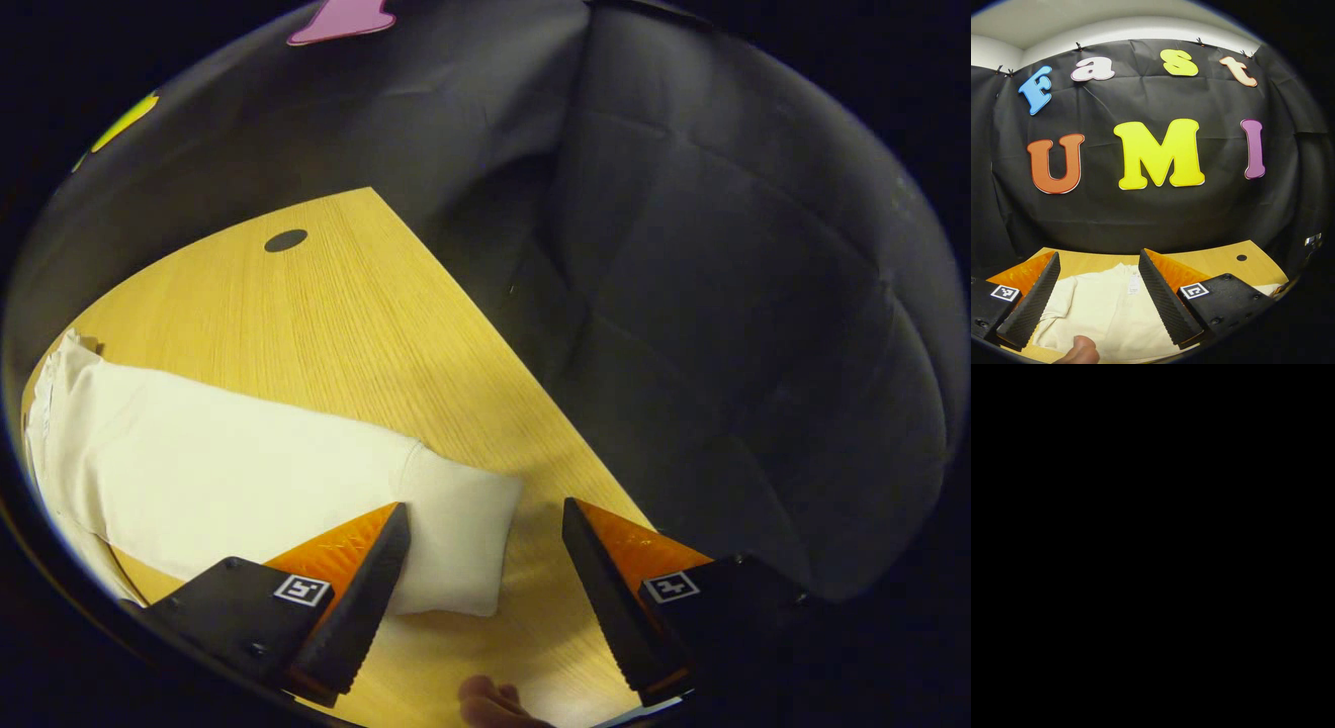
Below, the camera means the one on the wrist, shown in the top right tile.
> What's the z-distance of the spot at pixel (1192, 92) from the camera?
61.2 cm.
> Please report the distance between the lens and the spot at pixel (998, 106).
51.8 cm.
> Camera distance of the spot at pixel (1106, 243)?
64.8 cm.
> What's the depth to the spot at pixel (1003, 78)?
49.8 cm.
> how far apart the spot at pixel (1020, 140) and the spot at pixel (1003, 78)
63.3 cm.
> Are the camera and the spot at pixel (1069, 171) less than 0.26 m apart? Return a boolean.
False
